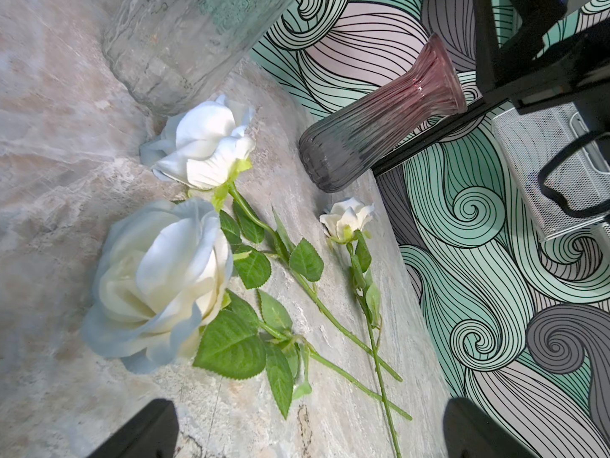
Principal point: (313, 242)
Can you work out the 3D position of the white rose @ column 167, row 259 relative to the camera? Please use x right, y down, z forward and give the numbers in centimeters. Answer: (-6.5, 0.4, 13.0)
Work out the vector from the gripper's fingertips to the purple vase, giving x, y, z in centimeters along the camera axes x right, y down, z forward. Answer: (5.7, -19.9, 30.8)
